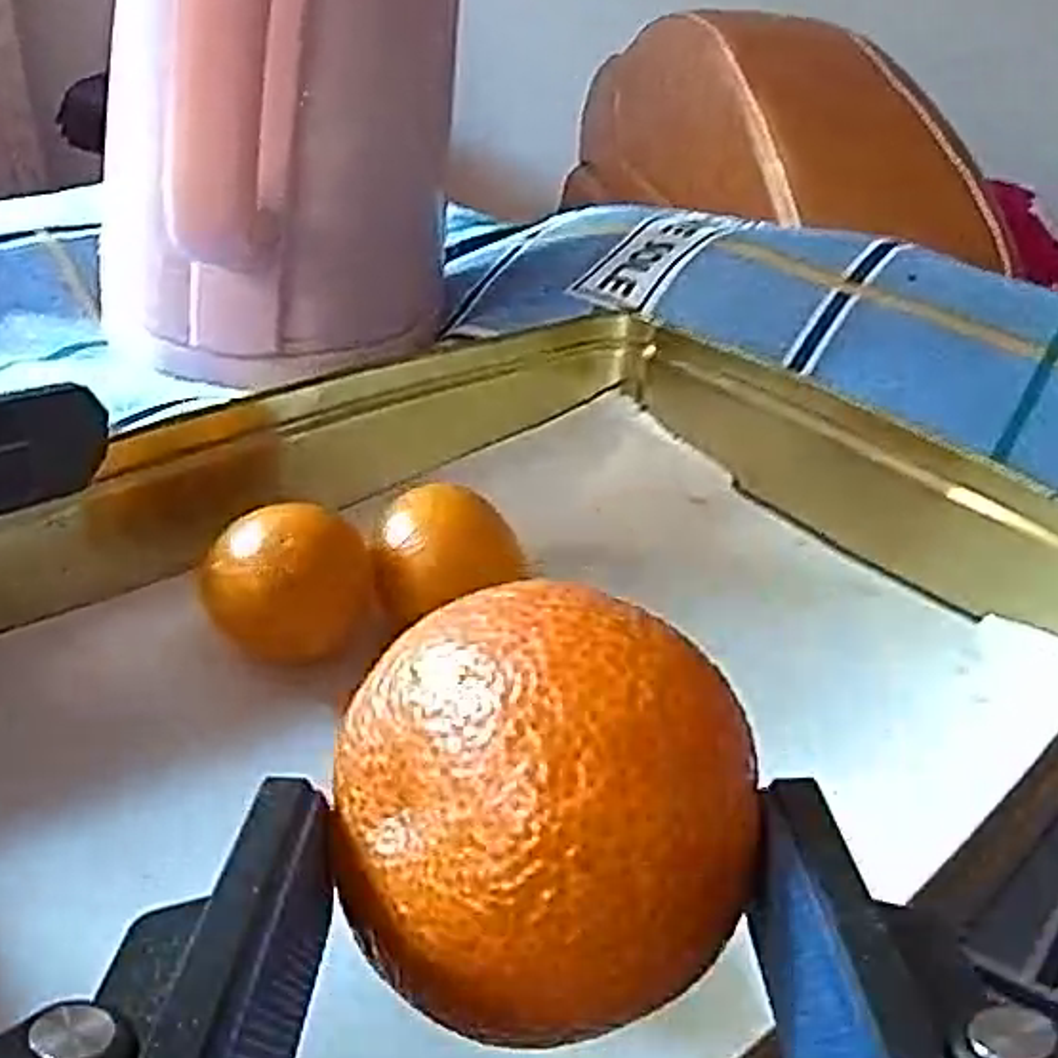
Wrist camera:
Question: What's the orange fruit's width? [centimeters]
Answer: Approximately 4.1 centimetres

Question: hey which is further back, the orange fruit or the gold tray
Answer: The gold tray

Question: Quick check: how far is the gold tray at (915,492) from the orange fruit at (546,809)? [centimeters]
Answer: Approximately 24.4 centimetres

